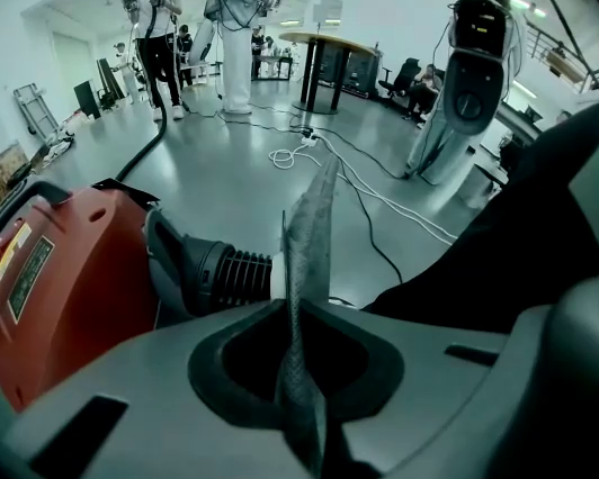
Is the spot at (x=231, y=197) nearer to the point the photo was taken from than the spot at (x=267, y=86)?
Options: No | Yes
Yes

please estimate depth for the spot at (x=342, y=242)
Options: 1.672 m | 2.706 m | 0.639 m | 1.033 m
0.639 m

Is it the case that the spot at (x=197, y=130) is closer to the camera than the spot at (x=389, y=269)?
Options: No | Yes
No

How far apart, point to point, are the spot at (x=267, y=86) and the spot at (x=342, y=242)?
Options: 3.475 m | 2.371 m
3.475 m

Tell me how far it is between the spot at (x=247, y=205) and the spot at (x=197, y=130).
Options: 0.576 m | 0.337 m | 0.986 m
0.986 m

